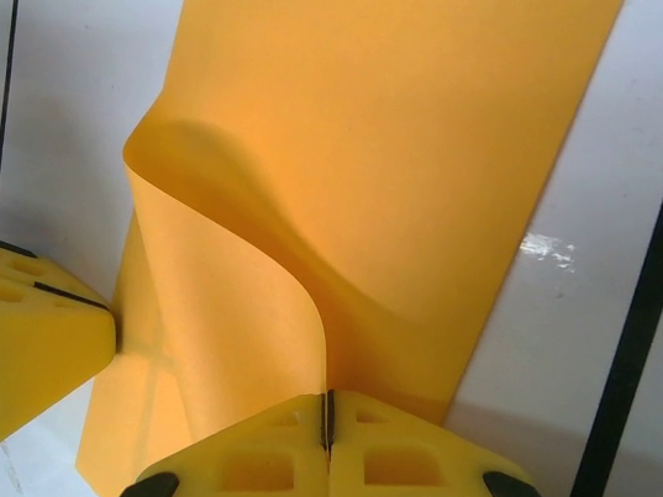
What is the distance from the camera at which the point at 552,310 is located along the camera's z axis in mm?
77

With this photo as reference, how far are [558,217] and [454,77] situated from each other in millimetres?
29

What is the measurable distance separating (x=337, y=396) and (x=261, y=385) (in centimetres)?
2.6

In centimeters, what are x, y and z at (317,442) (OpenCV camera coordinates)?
(-0.2, 2.8, 7.1)

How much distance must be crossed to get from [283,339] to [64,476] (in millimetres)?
107

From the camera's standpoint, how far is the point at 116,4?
134 millimetres

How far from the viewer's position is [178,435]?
0.124 m

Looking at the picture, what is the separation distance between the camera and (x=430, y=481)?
7.0 centimetres

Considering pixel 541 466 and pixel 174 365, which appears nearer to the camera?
pixel 541 466

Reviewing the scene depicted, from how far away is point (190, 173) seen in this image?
0.384 feet

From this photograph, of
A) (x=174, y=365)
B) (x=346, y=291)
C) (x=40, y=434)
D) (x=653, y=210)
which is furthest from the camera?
(x=40, y=434)

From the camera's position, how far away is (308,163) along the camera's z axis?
10.0 cm

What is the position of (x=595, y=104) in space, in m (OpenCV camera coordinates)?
(0.040, -0.022, 0.073)

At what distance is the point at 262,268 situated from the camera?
0.341 feet

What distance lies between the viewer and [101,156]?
0.458ft

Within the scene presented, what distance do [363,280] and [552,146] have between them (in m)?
0.040

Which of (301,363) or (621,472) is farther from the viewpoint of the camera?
(301,363)

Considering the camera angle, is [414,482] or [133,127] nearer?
[414,482]

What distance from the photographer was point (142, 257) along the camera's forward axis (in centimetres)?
13.0

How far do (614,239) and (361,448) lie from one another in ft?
0.158

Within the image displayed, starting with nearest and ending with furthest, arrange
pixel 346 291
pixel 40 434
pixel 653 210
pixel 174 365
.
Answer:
pixel 653 210 < pixel 346 291 < pixel 174 365 < pixel 40 434

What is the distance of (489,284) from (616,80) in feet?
0.118

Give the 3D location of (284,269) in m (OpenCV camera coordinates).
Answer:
(-0.010, 0.004, 0.101)
